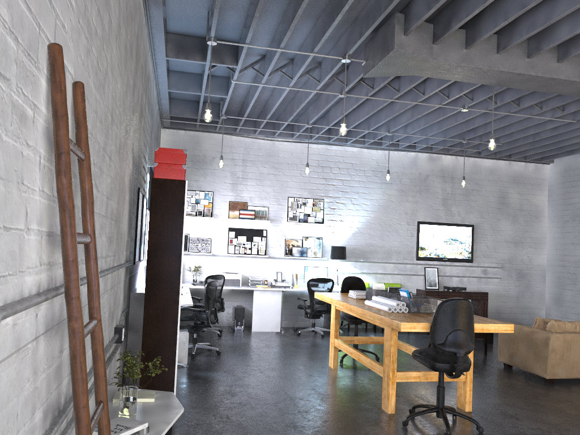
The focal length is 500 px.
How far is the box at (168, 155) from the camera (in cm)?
426.7
